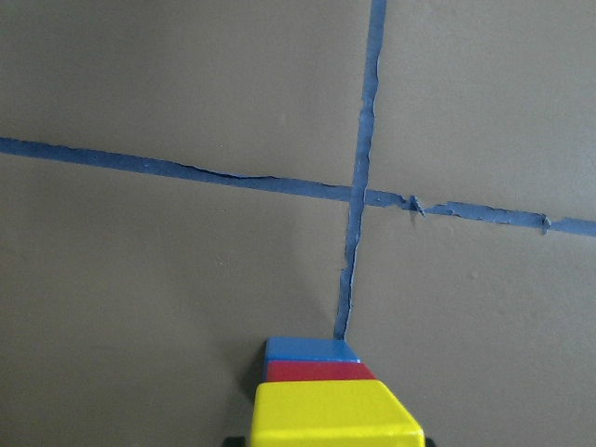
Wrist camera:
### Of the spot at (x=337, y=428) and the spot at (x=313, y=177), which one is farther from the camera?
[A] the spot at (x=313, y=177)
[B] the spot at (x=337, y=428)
[A]

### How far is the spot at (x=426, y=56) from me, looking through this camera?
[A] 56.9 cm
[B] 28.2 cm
[B]

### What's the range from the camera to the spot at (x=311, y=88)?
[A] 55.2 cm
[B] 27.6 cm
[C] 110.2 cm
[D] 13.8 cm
[B]

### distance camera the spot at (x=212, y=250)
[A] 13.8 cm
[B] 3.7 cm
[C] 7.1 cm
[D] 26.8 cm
[D]

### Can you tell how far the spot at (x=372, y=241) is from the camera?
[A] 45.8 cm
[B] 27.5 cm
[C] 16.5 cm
[B]

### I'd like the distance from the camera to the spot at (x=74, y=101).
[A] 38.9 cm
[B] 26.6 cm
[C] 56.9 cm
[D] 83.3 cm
[B]

